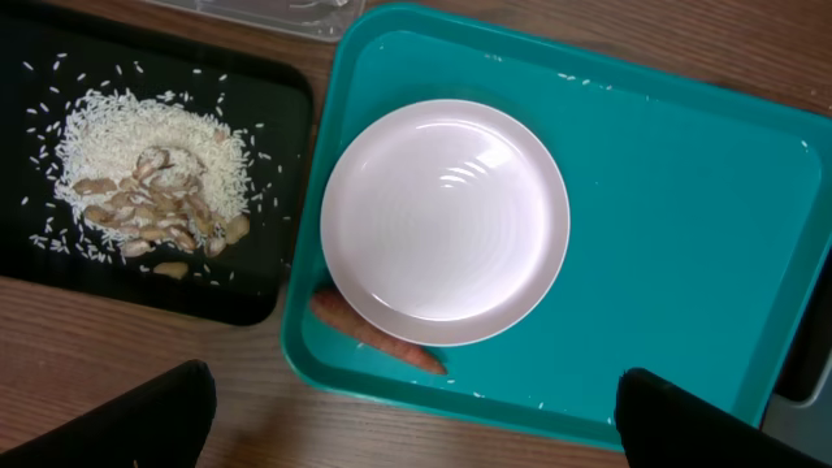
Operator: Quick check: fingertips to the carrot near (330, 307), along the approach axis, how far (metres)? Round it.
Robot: Around 0.19m
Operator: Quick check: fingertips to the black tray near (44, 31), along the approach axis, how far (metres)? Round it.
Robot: Around 0.26m
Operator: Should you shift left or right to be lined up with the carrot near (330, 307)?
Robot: Left
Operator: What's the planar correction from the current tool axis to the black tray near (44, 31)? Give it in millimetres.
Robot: Left 267mm and up 71mm
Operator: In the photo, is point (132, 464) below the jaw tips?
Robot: Yes
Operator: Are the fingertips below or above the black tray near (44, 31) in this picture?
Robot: Below
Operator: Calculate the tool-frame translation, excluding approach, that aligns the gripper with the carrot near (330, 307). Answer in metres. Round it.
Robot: Left 0.07m and down 0.12m
